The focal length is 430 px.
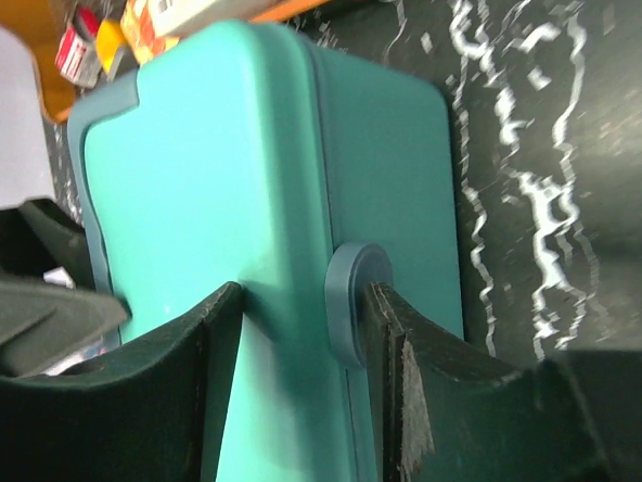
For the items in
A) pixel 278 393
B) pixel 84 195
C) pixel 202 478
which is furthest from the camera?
pixel 84 195

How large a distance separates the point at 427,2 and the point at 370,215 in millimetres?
156

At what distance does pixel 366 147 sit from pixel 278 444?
0.115 metres

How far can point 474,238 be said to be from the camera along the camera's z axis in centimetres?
24.9

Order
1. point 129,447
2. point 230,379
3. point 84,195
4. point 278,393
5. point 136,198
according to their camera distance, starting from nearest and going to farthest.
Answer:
point 129,447, point 230,379, point 278,393, point 136,198, point 84,195

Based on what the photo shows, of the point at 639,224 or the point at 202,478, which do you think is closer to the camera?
the point at 202,478

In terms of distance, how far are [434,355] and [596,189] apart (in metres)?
0.175

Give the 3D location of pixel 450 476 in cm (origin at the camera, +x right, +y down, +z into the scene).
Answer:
(2.0, 3.6, 6.4)

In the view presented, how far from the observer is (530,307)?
23.3cm

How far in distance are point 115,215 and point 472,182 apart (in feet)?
0.625

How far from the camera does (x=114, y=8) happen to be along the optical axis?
469 millimetres

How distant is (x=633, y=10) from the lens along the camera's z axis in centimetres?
18.7

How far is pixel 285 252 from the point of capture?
0.136 meters

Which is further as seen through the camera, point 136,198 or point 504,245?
point 504,245

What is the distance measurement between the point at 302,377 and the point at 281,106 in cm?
8.8

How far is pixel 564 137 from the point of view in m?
0.211

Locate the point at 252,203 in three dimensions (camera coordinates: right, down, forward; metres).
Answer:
(-0.022, -0.012, 0.137)

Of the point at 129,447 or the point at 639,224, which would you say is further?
the point at 639,224

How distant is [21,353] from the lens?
210 mm

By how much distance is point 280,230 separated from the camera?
0.135 m

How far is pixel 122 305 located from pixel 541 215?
0.716 ft

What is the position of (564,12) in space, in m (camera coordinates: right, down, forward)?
(0.118, -0.111, 0.203)

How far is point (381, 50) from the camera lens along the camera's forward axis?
0.269m
